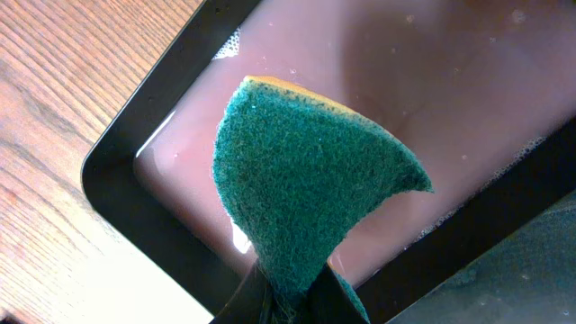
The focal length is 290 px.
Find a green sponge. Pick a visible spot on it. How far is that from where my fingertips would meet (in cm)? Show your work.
Where the fingertips would meet: pixel (286, 265), depth ≈ 9.5 cm
Green sponge: pixel (310, 165), depth ≈ 6.4 cm
Ahead = object depth - fingertip depth = 6.4 - 9.5 = -3.1 cm
Right of the fingertips ≈ 0.6 cm
Down from the fingertips ≈ -3.3 cm
Distance = √(ahead² + right² + down²) = √((-3.1)² + 0.6² + (-3.3)²) = 4.6 cm
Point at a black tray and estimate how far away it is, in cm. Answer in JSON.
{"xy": [538, 181], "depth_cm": 15.6}
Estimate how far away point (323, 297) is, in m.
0.06
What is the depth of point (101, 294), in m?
0.24
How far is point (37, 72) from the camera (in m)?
0.20
